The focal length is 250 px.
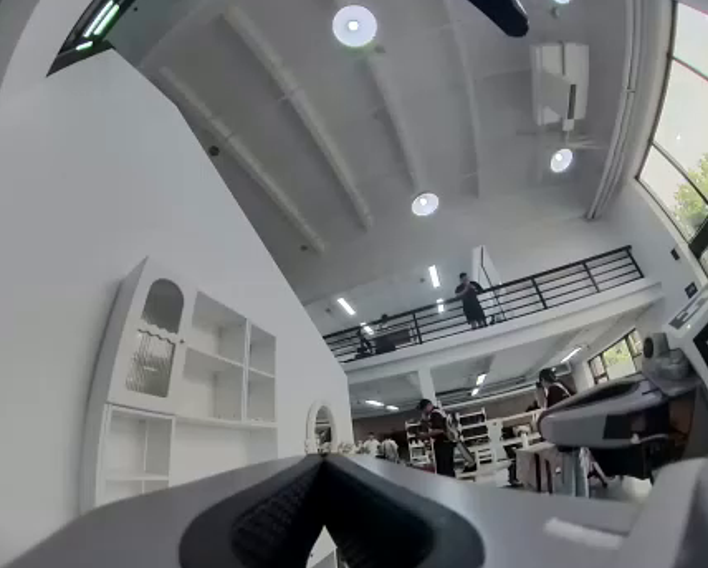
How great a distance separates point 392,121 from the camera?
480.5 cm

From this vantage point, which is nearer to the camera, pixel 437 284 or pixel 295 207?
pixel 295 207

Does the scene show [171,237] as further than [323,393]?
No

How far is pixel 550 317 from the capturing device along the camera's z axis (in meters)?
4.302

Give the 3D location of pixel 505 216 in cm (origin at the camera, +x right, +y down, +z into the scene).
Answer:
(384.3, -182.7, 605.0)

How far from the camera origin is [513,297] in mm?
4888

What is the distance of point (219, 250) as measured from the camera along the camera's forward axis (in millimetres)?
1761

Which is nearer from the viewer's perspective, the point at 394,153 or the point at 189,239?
the point at 189,239

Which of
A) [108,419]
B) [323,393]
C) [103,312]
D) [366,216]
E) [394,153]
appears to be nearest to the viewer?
[108,419]

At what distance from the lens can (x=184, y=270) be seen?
4.515 feet

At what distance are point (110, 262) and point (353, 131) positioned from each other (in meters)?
5.113

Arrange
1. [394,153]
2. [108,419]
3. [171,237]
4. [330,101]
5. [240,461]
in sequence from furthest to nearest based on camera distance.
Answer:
[394,153] → [330,101] → [171,237] → [240,461] → [108,419]

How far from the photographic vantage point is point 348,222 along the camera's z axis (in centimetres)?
642.7

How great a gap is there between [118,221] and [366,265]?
5.698m

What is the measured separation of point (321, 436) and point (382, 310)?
4.448m

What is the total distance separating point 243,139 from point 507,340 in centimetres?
635.8

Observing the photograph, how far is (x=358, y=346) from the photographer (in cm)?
586.7

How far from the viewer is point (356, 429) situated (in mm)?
6685

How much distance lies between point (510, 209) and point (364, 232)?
3845mm

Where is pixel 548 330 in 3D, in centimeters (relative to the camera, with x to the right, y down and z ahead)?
(381.8, 74.3, 425.7)

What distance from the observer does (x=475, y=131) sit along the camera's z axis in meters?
4.933

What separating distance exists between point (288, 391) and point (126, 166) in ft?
6.703

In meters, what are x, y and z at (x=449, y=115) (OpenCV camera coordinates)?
(1.972, -3.510, 4.755)
